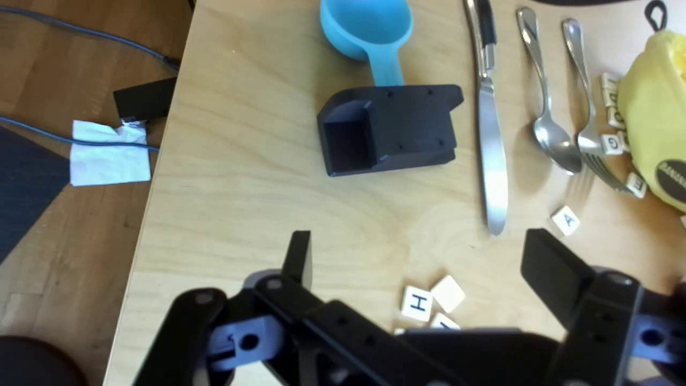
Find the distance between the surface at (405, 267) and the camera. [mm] Approximately 269 mm
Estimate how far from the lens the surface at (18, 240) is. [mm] Approximately 846 mm
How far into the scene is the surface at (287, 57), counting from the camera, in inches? Approximately 11.7 in
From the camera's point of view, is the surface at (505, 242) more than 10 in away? Yes
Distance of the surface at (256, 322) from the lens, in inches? Approximately 4.4 in
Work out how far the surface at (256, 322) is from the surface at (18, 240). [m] Approximately 1.001 m
